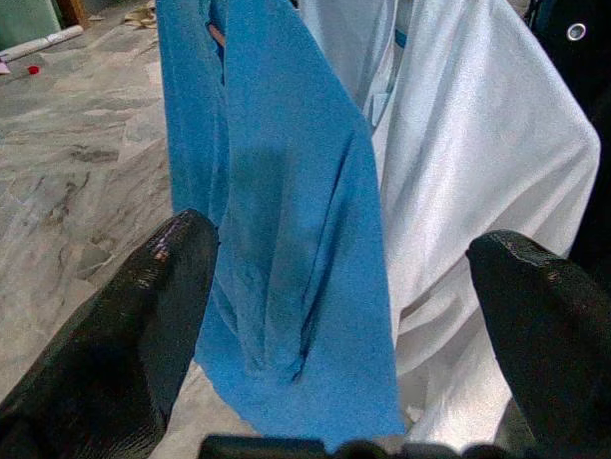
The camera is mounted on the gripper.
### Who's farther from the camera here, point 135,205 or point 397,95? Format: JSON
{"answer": "point 135,205"}

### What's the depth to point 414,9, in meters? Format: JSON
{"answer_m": 0.279}

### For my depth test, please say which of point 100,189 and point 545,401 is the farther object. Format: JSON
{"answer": "point 100,189"}

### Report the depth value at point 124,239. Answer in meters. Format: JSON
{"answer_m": 1.052}

